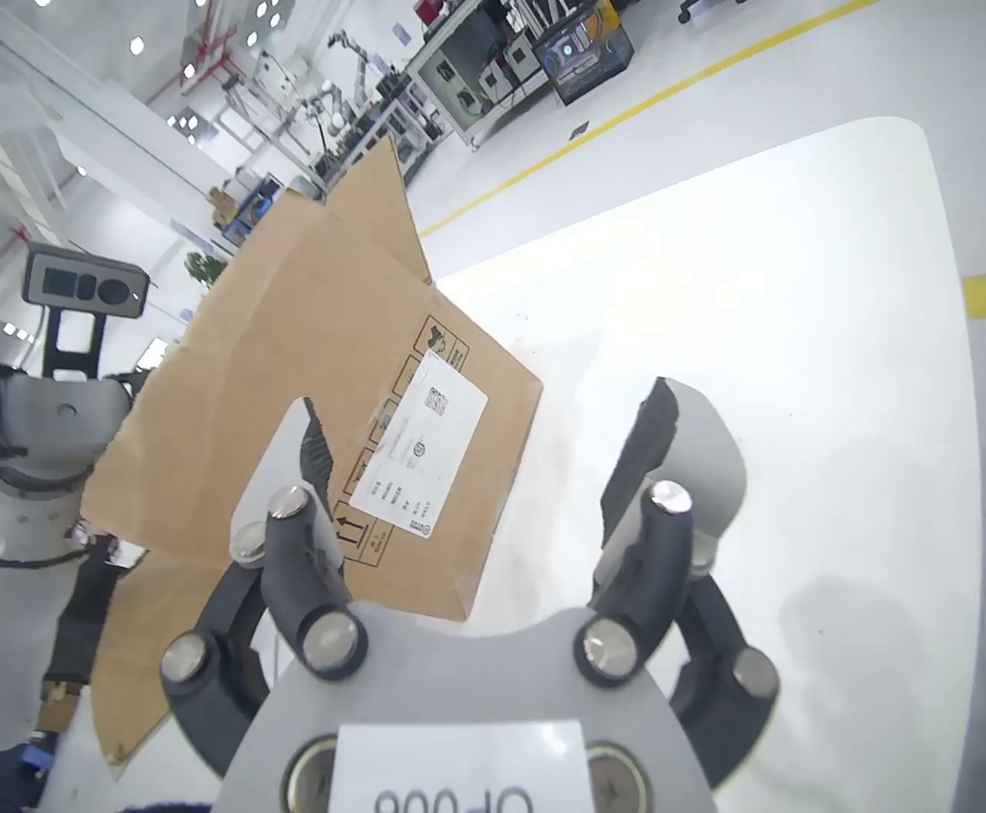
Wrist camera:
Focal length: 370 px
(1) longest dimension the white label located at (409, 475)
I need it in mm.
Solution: 129 millimetres
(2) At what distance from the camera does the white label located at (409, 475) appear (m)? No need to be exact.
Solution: 0.28 metres
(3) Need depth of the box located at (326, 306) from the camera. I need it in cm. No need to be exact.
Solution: 24 centimetres
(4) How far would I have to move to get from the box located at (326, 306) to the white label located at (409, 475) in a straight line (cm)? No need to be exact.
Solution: 13 centimetres
